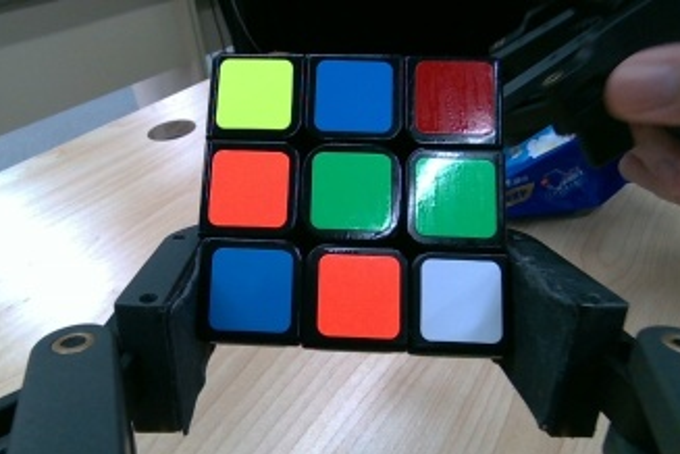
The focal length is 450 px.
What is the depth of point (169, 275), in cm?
8.0
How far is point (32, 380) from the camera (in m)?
0.061
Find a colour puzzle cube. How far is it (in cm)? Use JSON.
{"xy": [352, 257], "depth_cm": 8.5}
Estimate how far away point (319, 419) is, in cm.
19.4
